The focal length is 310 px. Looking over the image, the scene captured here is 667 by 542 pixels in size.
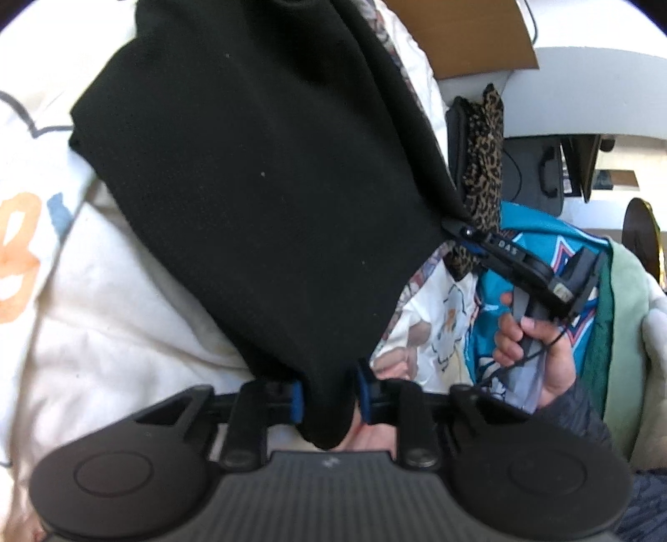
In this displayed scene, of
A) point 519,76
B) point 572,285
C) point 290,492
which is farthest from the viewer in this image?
point 519,76

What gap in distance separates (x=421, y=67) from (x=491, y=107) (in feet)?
0.51

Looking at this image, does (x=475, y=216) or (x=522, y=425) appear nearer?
(x=522, y=425)

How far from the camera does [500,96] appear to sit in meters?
0.42

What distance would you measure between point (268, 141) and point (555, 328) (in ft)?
1.04

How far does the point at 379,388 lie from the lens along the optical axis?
0.342 feet

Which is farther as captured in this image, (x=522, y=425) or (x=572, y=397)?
(x=572, y=397)

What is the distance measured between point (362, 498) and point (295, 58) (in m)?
0.20

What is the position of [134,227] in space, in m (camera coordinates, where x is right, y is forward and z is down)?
(-0.068, 0.087, -0.021)

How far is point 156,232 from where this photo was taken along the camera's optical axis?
0.09m

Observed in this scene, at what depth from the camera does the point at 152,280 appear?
0.09 metres

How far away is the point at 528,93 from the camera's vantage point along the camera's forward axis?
0.39 m

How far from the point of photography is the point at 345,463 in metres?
0.06

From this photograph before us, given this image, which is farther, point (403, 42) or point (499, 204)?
point (499, 204)

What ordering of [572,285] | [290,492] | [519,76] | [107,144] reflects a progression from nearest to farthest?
[290,492] < [107,144] < [572,285] < [519,76]

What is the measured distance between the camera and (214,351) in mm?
118

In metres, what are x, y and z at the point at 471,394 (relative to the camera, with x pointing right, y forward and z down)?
(0.044, 0.087, 0.034)

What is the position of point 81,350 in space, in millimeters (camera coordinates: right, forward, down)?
(-81, 72, 19)

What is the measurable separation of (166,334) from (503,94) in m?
0.62

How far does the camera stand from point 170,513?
3.6 centimetres

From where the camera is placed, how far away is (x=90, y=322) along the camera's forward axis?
3.02 inches

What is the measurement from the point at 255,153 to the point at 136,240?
0.213ft

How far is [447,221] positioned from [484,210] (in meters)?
0.14
